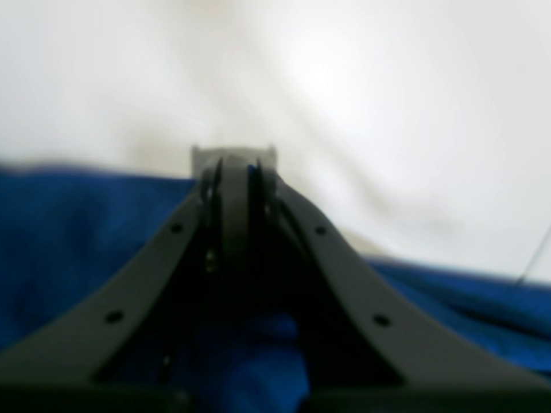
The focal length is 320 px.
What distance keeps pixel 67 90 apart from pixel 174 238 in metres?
0.09

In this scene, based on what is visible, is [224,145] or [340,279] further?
[224,145]

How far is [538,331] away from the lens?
13.4 cm

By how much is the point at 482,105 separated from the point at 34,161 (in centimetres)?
17.7

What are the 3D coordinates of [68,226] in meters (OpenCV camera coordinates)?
(-0.086, 0.008, 0.122)

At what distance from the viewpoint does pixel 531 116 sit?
0.402 feet

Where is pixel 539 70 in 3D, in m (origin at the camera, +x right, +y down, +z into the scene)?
(0.092, -0.048, 0.118)

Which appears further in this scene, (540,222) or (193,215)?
(540,222)

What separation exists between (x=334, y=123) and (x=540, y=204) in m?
0.09

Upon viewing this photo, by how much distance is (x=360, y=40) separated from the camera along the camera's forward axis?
0.374ft

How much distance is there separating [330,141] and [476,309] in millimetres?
90

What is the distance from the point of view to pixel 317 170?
0.13 m

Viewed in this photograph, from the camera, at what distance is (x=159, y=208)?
12.2cm

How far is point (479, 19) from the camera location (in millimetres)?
113

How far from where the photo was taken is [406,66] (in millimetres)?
117

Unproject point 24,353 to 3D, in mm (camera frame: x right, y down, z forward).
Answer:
(-39, 23, 46)

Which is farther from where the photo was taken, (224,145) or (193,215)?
(224,145)

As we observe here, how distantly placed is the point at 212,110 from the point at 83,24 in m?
0.06

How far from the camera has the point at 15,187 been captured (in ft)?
0.39

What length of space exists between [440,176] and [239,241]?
0.280ft

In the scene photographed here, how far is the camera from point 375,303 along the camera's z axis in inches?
2.48
